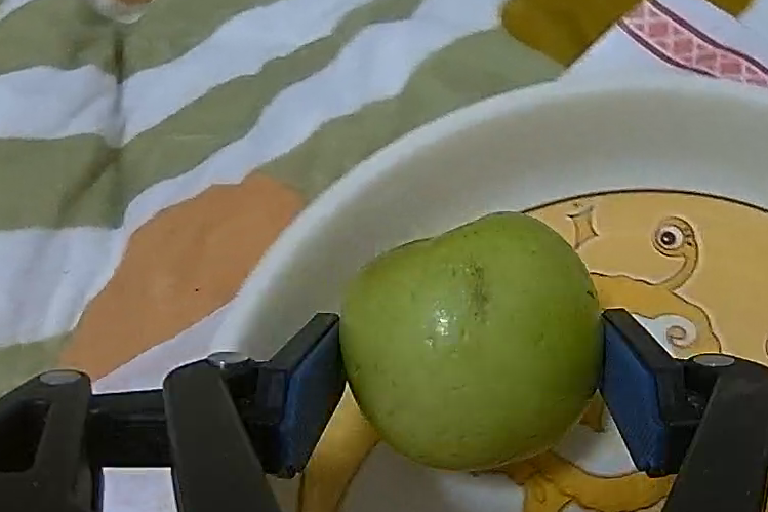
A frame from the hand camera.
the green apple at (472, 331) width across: 0.048 meters
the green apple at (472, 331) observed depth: 0.129 meters
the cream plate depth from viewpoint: 0.195 meters
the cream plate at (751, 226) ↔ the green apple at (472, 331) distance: 0.100 meters
